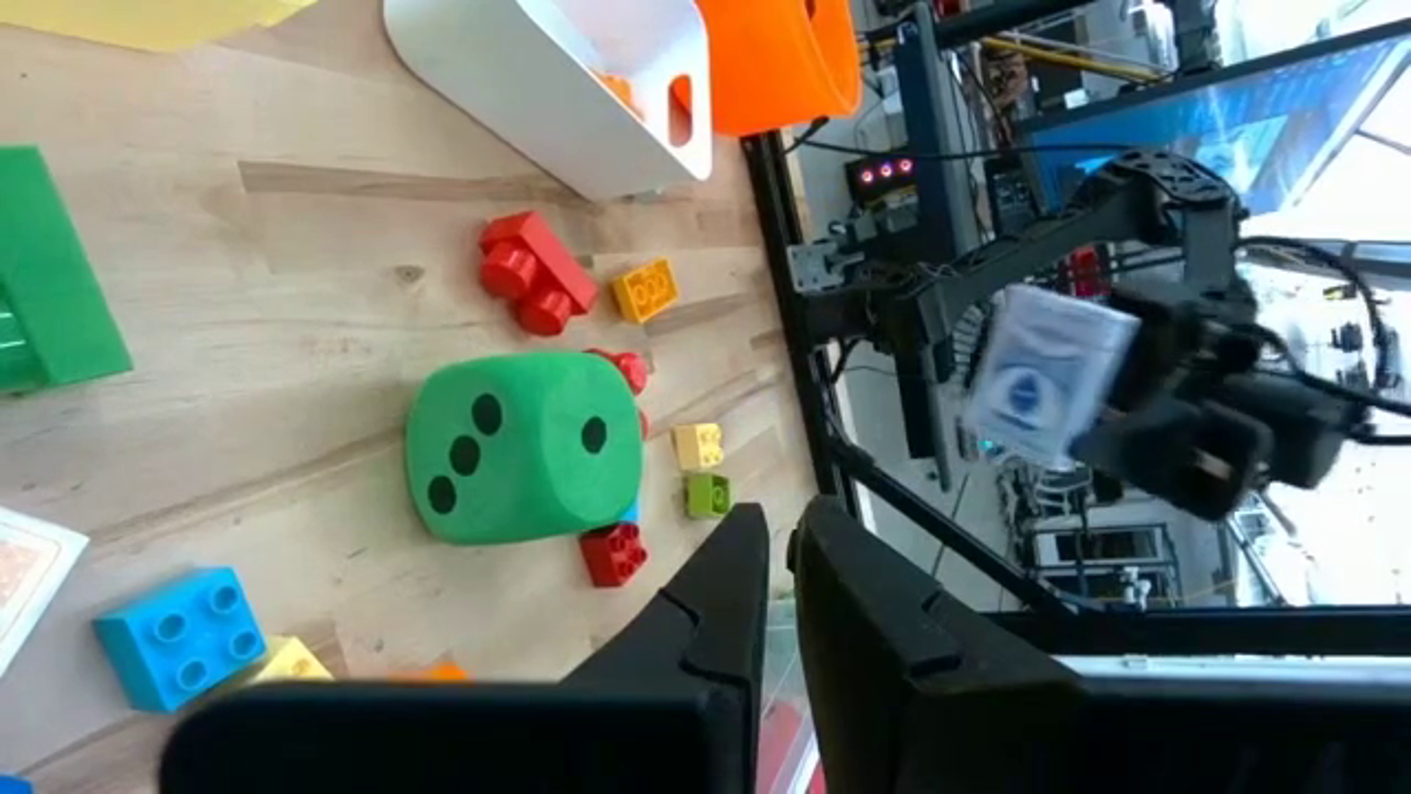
- What size is the red block at column 532, row 274 along its longest edge? A rough figure will do.
- 6 cm.
- The red block at column 532, row 274 less wide than 2 cm?
- No.
- The green die at column 521, row 426: how wide? A rough figure will do.
- 10 cm.
